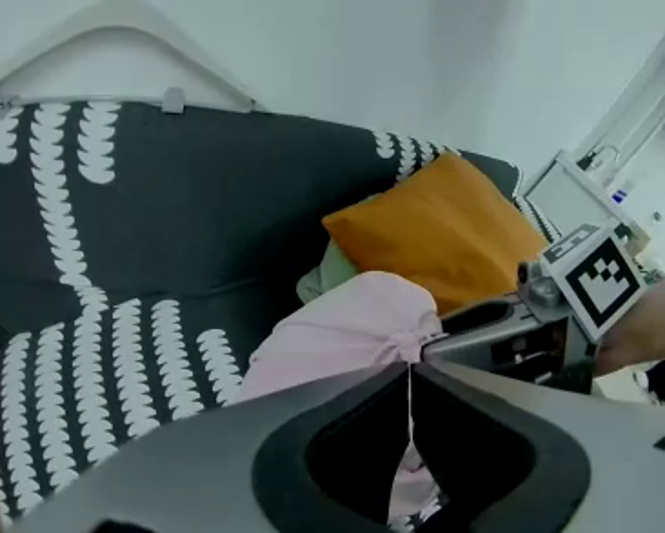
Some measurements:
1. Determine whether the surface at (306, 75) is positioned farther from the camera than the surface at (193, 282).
no
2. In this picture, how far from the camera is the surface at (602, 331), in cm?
14.3 cm
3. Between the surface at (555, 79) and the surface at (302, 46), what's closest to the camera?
the surface at (302, 46)
